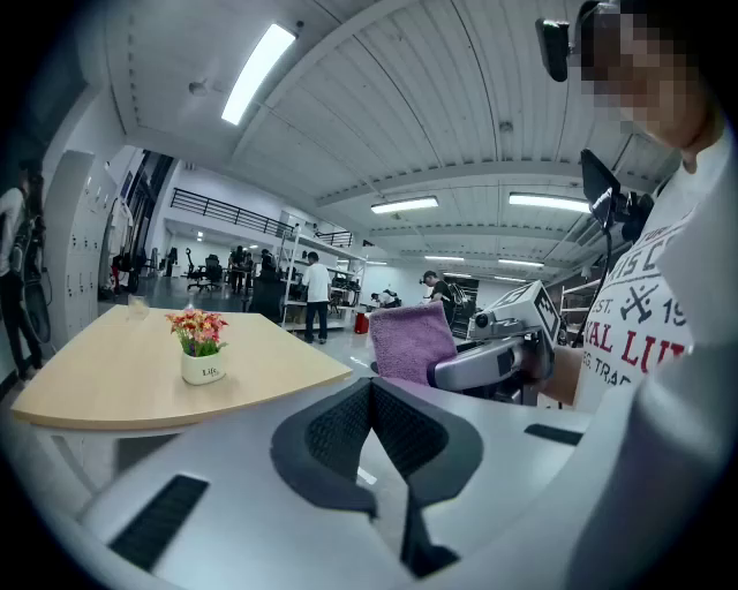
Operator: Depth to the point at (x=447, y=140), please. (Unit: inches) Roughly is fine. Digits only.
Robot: 62
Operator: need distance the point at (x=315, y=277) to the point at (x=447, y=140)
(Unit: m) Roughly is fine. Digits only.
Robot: 2.92
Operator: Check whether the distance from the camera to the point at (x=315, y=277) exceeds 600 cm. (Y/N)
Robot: N.
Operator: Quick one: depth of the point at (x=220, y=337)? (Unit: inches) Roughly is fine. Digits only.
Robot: 28
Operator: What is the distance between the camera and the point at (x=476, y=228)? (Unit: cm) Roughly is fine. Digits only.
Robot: 358
